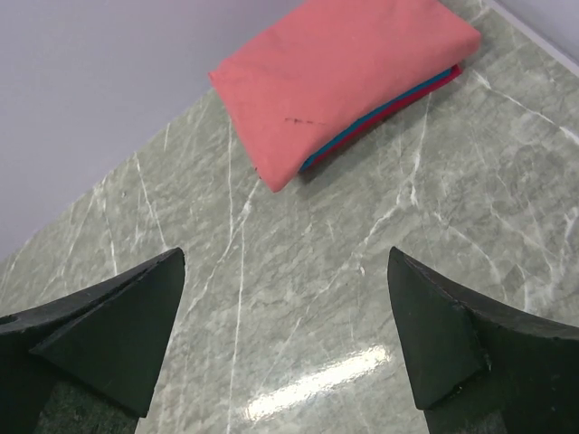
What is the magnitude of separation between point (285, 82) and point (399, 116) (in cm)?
13.6

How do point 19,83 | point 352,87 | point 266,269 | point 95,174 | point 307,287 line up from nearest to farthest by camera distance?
point 352,87 < point 307,287 < point 266,269 < point 19,83 < point 95,174

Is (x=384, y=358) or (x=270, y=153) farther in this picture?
(x=270, y=153)

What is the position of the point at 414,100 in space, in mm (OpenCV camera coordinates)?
(133, -129, 399)

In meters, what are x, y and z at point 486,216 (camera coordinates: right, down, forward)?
(0.172, 0.001, 0.320)

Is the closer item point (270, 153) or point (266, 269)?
point (270, 153)

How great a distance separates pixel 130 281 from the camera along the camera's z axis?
0.106m

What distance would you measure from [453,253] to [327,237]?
13.2 cm

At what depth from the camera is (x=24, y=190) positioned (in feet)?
2.251

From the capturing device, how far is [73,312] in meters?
0.082

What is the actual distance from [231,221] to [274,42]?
9.35 inches

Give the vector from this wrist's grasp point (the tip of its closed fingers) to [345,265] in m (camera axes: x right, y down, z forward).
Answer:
(0.056, 0.034, 0.224)

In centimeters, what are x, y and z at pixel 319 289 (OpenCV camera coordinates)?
(2.4, 7.9, 37.8)

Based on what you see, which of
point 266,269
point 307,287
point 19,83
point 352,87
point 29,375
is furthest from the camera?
point 19,83

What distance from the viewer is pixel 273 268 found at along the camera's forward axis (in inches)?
16.44

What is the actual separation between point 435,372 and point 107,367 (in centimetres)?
8.7

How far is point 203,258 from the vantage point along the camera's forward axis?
1.582 ft

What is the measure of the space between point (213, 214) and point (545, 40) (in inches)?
17.09

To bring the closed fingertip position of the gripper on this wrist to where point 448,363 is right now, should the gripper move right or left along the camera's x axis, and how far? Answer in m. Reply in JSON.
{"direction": "right", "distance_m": 0.044}

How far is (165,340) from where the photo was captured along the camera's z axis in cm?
12.9

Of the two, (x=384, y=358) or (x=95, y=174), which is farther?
(x=95, y=174)

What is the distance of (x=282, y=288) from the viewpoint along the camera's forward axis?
0.402 m

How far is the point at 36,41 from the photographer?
496 millimetres

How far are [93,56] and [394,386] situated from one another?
598mm

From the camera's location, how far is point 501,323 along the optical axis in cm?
7.4

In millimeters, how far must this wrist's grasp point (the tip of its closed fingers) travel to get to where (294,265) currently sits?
259

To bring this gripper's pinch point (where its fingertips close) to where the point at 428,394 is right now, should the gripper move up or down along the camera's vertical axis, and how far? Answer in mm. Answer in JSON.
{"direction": "down", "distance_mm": 34}
